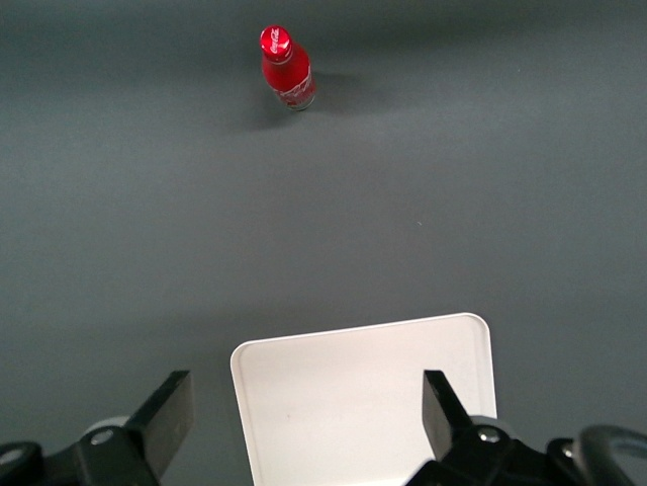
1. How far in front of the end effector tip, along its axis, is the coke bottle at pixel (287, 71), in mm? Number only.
265
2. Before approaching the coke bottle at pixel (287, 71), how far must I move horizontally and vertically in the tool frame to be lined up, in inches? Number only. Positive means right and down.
[-1.3, -7.7]
